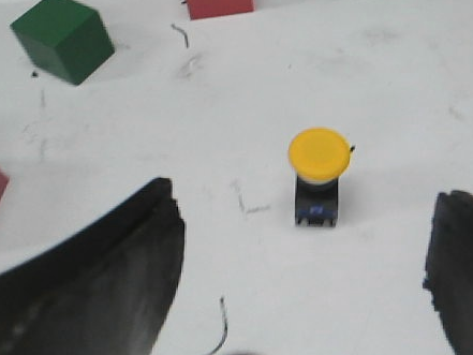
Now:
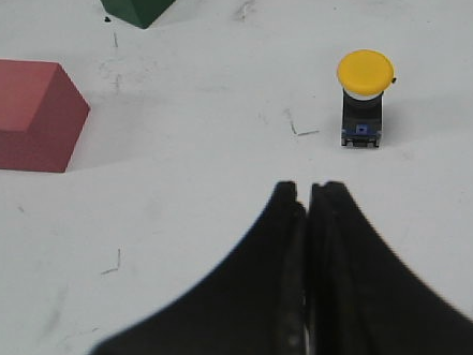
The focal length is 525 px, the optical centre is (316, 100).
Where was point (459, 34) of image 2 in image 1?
[421, 98]
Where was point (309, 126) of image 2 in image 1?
[259, 201]
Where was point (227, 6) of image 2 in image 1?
[172, 62]
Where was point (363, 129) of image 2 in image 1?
[317, 210]
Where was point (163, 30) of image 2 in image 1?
[98, 88]
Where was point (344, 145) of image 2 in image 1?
[298, 224]
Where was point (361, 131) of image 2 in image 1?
[316, 212]
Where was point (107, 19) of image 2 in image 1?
[35, 74]
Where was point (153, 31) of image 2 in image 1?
[87, 89]
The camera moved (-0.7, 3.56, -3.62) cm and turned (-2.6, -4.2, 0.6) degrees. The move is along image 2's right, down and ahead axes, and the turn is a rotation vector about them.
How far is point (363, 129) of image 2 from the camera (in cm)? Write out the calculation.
In image 1: (317, 210)
Lens distortion: small
Without the rotation = (317, 210) rotated by (2.6, 4.2, -0.6) degrees = (356, 185)
Disparity in y = 185 - 129 = 56 px
Pixels from centre = 185 - 100 = 85 px
Depth = (focal length · move down - pixels from centre · move ahead) / disparity = (525 · 3.56 - 85 · (-3.62)) / 56 = (1869 - (-307.7)) / 56 = 2176.7 / 56 = 38.9 cm
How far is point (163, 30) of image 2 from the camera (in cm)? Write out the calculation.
In image 1: (98, 88)
Lens distortion: small
Without the rotation = (98, 88) rotated by (2.6, 4.2, -0.6) degrees = (141, 67)
Disparity in y = 67 - 30 = 37 px
Pixels from centre = 67 - 100 = -33 px
Depth = (focal length · move down - pixels from centre · move ahead) / disparity = (525 · 3.56 - (-33) · (-3.62)) / 37 = (1869 - 119.46) / 37 = 1749.54 / 37 = 47.3 cm
